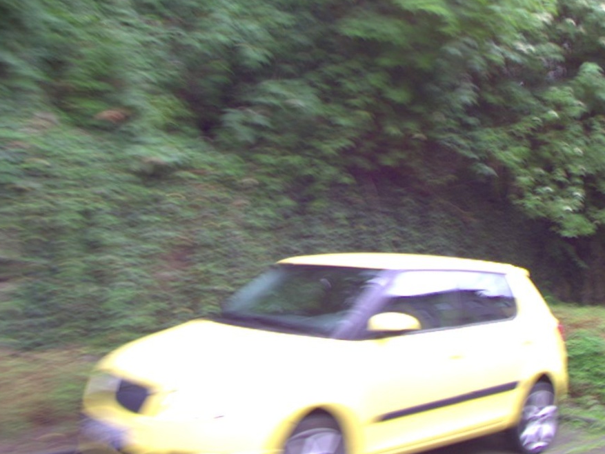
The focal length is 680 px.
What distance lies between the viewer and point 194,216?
7018mm

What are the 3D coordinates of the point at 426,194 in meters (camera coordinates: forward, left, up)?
(9.39, -1.67, 0.40)

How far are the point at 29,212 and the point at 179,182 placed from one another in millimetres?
1574

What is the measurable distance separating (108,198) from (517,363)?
3814mm

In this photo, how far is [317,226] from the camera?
26.4 feet

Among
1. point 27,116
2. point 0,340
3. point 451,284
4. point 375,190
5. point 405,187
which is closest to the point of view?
point 451,284

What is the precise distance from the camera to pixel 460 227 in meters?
9.74

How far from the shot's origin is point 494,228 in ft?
34.1

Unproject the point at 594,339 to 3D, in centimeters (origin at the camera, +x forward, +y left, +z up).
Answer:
(750, -315, -118)

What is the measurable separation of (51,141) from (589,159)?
6995 millimetres

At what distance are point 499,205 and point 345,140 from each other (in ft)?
10.5

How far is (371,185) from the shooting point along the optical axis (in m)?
8.74

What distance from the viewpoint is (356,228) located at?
860 centimetres

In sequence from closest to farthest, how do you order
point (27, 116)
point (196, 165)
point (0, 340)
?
1. point (0, 340)
2. point (27, 116)
3. point (196, 165)

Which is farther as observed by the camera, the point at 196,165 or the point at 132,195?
the point at 196,165

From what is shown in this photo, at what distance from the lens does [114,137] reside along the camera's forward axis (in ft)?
21.4

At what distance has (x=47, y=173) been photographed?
5.93 meters

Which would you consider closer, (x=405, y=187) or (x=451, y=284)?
(x=451, y=284)

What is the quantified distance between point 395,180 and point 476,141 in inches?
45.4

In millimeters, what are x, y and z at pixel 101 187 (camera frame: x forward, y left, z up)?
(6236, 1842, 351)

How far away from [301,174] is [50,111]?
2761 millimetres

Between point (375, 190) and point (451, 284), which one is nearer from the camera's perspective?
point (451, 284)

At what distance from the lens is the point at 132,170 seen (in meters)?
6.48
